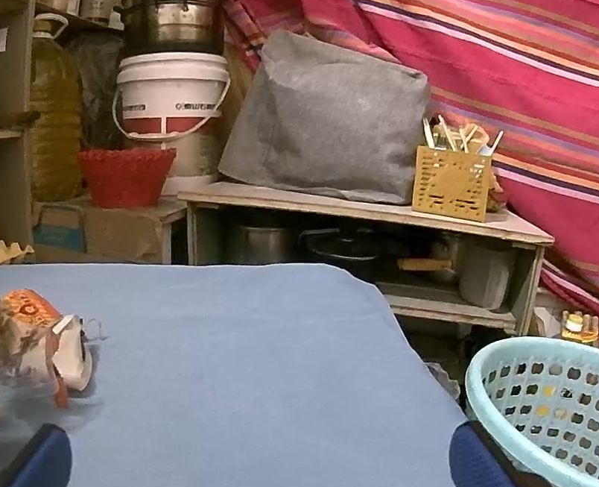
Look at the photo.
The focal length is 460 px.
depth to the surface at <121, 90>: 114.1 cm
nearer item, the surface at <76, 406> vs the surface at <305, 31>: the surface at <76, 406>
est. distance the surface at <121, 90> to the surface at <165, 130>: 20.1 cm
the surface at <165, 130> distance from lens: 110.4 cm
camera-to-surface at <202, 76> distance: 110.5 cm
